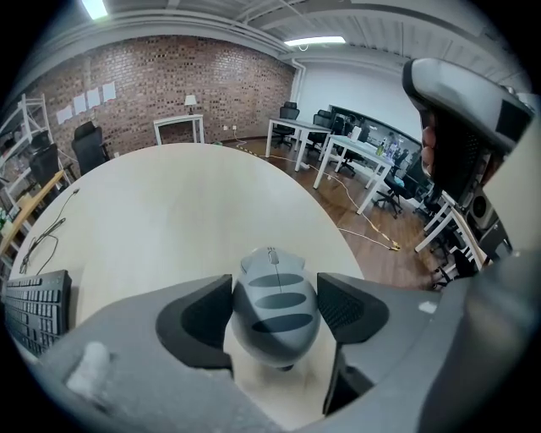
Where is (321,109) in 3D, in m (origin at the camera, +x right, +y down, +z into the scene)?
(1.262, -2.627, 2.606)

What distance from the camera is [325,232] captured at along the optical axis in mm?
188

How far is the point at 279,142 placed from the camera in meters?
3.13

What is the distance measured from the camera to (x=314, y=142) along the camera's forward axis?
2859mm

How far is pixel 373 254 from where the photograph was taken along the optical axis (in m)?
1.06

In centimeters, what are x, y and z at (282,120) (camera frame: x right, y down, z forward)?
(17.5, -154.8, 187.2)

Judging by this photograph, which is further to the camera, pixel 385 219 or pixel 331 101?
pixel 331 101

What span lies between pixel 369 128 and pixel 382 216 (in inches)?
97.29

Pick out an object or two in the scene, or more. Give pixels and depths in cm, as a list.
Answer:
- grey mouse (275,309): 7.2 cm
- round pale table (187,203): 19.3 cm

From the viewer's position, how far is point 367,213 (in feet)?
5.04

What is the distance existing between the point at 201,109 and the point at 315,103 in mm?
2936

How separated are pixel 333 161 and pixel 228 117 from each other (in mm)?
2704

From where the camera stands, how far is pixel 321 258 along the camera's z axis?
0.16 metres

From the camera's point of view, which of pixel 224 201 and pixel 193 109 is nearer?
pixel 224 201

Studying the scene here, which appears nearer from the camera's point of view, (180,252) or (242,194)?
(180,252)

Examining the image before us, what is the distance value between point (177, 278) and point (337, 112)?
4.25 meters

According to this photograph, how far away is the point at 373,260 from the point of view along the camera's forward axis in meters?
1.01

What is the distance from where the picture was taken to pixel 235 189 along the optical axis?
0.24m
